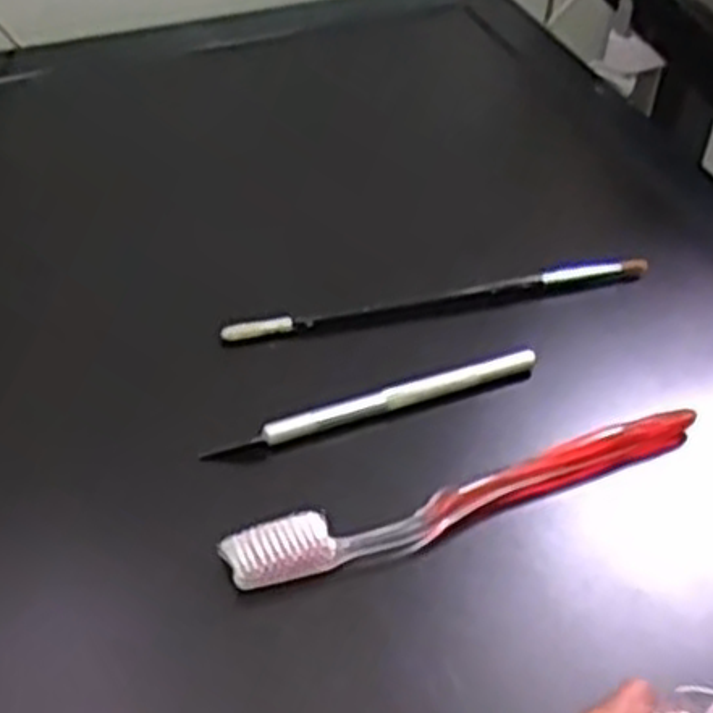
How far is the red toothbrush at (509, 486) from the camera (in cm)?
39.8
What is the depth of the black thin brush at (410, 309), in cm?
46.9
